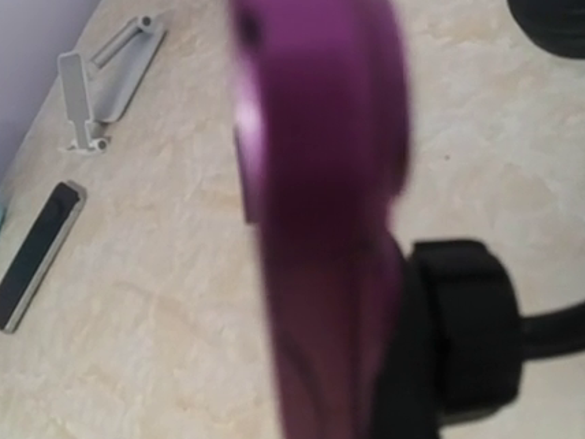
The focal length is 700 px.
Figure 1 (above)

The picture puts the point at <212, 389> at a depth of thirty-eight centimetres.
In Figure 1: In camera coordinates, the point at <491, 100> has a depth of thirty-three centimetres.
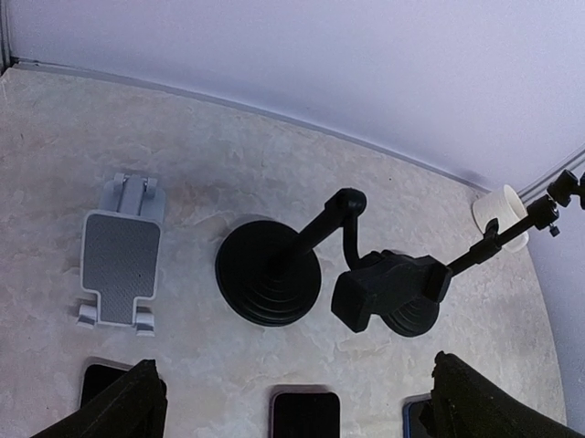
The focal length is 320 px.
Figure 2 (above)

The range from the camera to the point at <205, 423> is twenty-three centimetres.
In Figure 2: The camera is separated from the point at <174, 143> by thirty-six centimetres.
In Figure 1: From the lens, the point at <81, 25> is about ninety-three centimetres away.
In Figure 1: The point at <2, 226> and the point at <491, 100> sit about sixty-one centimetres from each other.
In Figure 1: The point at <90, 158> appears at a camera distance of sixty-five centimetres.
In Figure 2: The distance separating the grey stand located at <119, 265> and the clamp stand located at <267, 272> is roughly fourteen centimetres.
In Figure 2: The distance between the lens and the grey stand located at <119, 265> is twenty-three centimetres.
